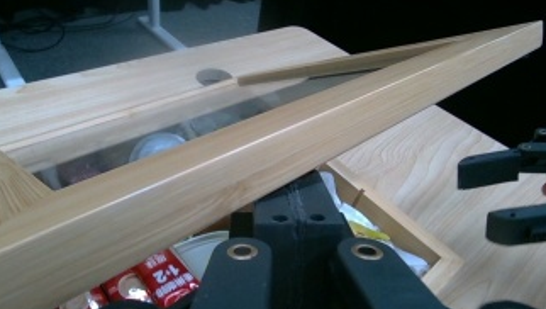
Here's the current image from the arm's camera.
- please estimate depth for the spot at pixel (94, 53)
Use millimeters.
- 1717 mm
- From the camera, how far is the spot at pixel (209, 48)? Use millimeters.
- 553 mm
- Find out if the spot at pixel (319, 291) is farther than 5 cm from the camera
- yes
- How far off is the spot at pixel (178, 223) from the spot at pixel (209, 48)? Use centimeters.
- 51.5 cm
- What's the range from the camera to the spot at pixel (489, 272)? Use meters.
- 0.337 m
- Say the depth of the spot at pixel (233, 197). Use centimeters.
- 8.1 cm
